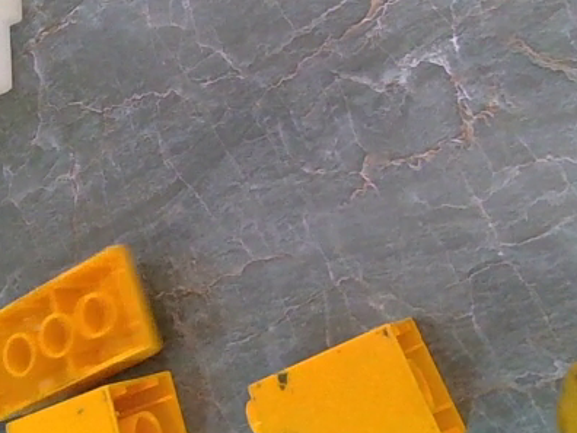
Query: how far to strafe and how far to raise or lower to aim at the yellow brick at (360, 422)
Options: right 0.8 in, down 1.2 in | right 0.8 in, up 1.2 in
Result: right 0.8 in, down 1.2 in
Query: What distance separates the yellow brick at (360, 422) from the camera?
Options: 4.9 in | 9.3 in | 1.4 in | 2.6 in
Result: 4.9 in
